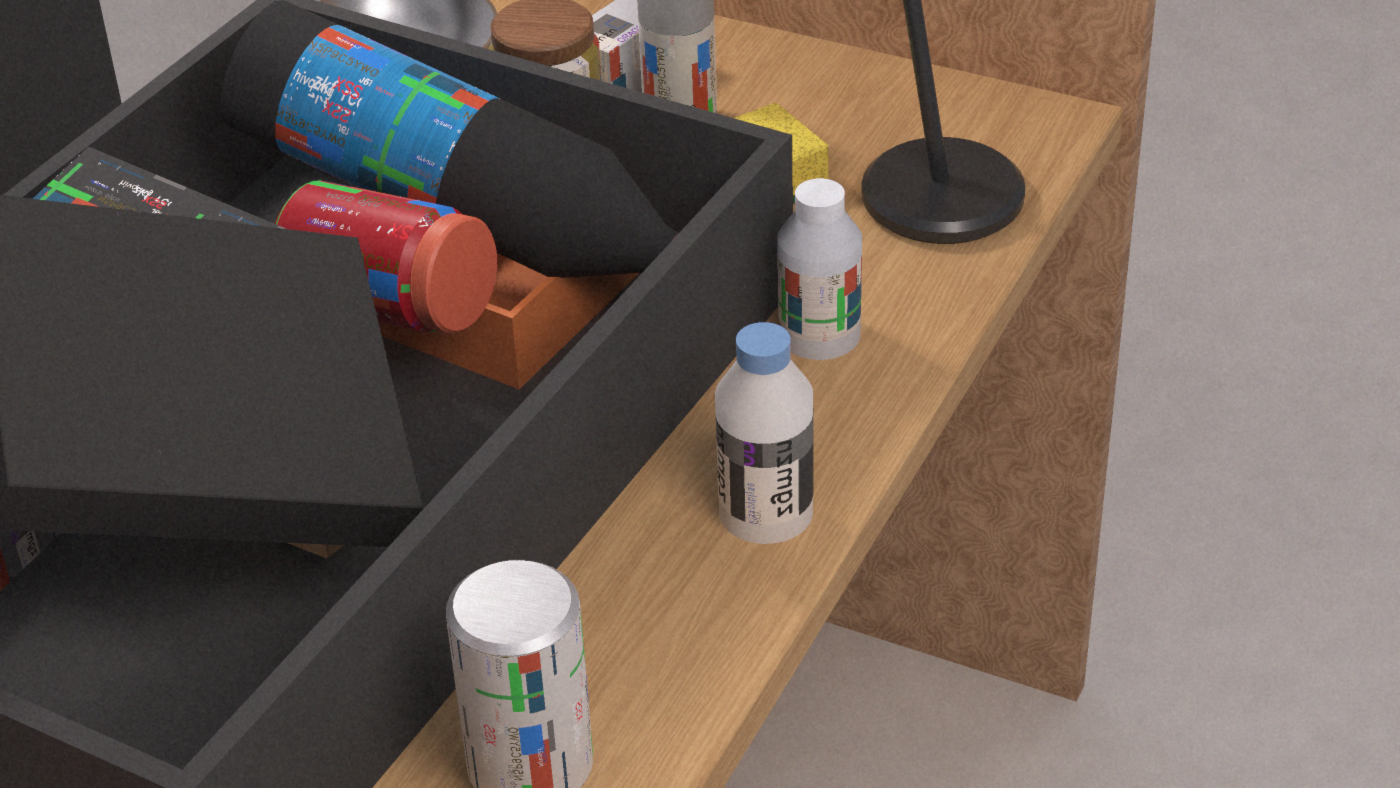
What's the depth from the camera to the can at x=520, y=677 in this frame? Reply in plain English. The range from the camera to the can at x=520, y=677 is 118 centimeters.
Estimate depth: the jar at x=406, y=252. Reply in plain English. The jar at x=406, y=252 appears at a camera distance of 140 centimeters.
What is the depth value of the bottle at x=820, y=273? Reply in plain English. The estimated depth of the bottle at x=820, y=273 from the camera is 148 centimeters.
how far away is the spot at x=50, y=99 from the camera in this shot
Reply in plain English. Along the camera's viewing axis, the spot at x=50, y=99 is 214 centimeters out.
